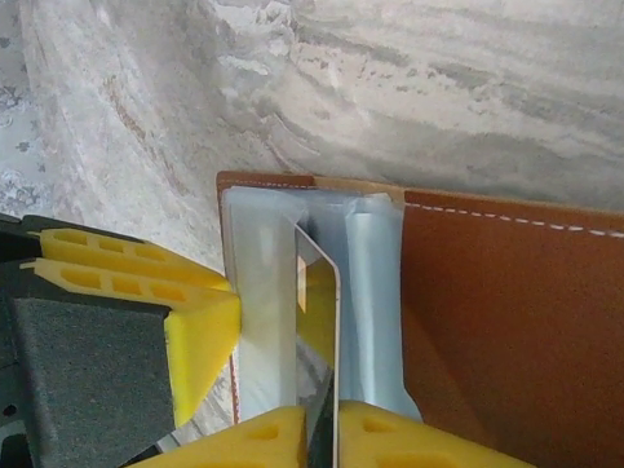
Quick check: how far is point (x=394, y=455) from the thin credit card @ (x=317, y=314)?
Looks like 2 inches.

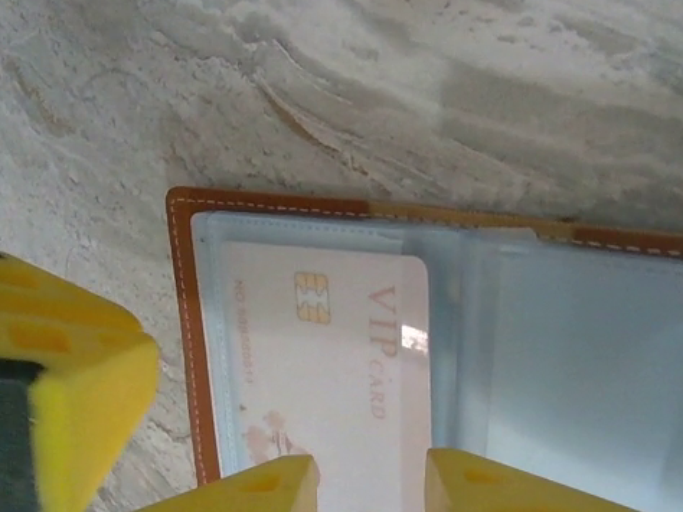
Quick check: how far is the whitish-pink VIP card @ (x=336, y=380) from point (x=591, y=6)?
Looks like 4 inches.

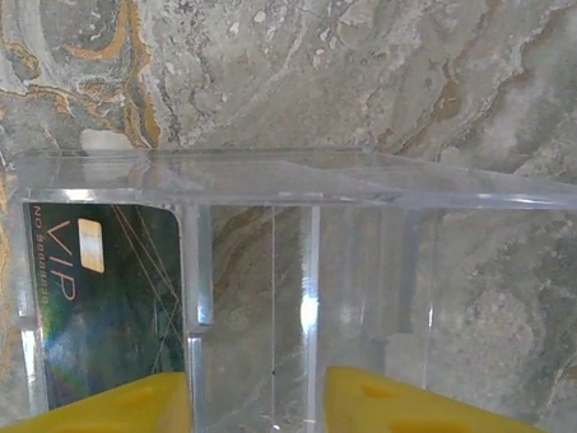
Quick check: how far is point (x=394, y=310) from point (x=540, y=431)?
Looks like 3 inches.

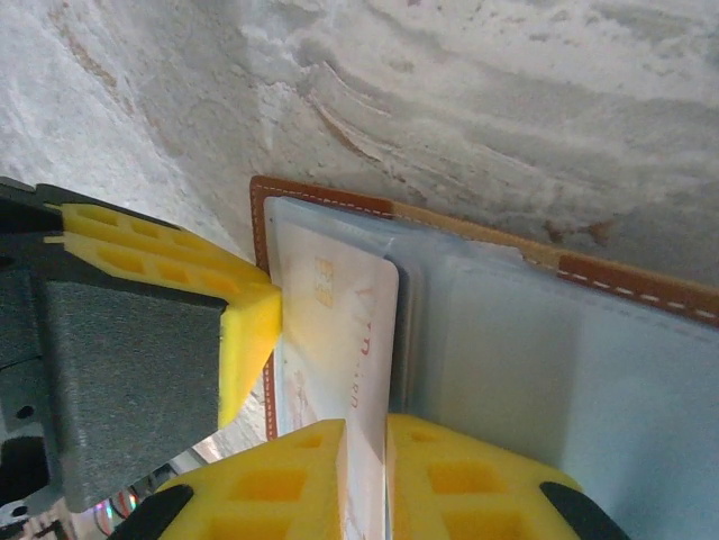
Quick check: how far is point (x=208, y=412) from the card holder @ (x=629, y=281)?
Looks like 4 inches.

